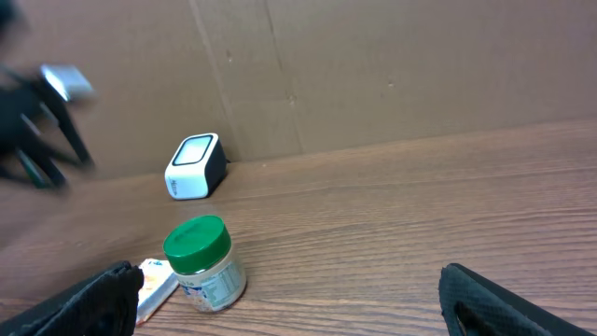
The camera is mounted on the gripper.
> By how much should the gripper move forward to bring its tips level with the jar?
Approximately 0.159 meters
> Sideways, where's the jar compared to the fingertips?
Left by 0.093 meters
